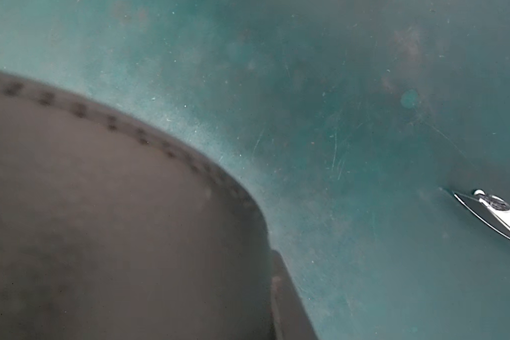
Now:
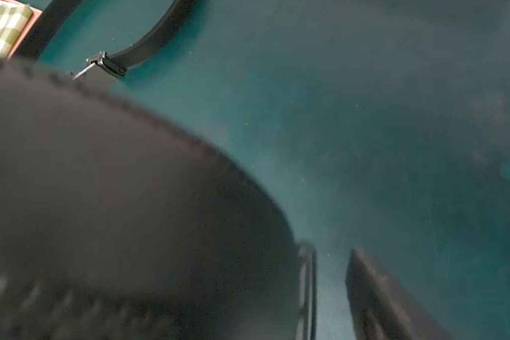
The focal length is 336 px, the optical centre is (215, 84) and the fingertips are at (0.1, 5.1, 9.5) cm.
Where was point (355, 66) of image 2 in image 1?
out of view
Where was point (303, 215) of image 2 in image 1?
[222, 116]
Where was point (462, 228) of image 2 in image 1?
[359, 142]
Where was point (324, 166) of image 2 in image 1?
[250, 72]
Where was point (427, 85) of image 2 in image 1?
[362, 9]
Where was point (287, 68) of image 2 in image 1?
out of view
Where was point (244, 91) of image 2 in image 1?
out of view
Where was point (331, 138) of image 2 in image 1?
[261, 44]
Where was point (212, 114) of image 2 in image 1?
out of view
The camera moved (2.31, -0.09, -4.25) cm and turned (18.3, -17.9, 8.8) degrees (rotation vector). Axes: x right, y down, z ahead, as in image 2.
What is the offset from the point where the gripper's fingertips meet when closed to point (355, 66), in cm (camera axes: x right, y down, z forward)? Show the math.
In image 1: out of view, so can't triangulate
Depth by eye ≈ 31.9 cm
Right of the camera = (x − centre x) × depth / focal length = (355 − 215) × 31.9 / 336 = 13.3 cm
Down from the camera = (y − centre y) × depth / focal length = (66 − 84) × 31.9 / 336 = -1.7 cm
Offset = (right, down, depth) − fingertips = (13.3, -1.7, 31.9) − (0.1, 5.1, 9.5) = (13.2, -6.8, 22.4) cm
Between the fingers? no
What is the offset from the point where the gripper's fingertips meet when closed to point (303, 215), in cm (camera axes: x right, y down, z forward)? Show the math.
In image 1: (222, 116)
Lens distortion: small
Corrected for the turn = (222, 116) rotated by (-18.3, 17.9, -8.8) degrees = (353, 228)
Parallax in x = 353 − 303 = 50 px
Pixels from centre = 353 − 215 = 138 px
Depth = (focal length × move right − pixels from centre × move ahead) / parallax = (336 × 2.31 − 138 × (-4.25)) / 50 = (776.16 − (-586.5)) / 50 = 1362.66 / 50 = 27.3 cm
Right of the camera ≈ 7.1 cm
Down from the camera ≈ 9.8 cm
Offset = (right, down, depth) − fingertips = (7.1, 9.8, 27.3) − (0.1, 5.1, 9.5) = (7.0, 4.7, 17.8) cm
Between the fingers? no
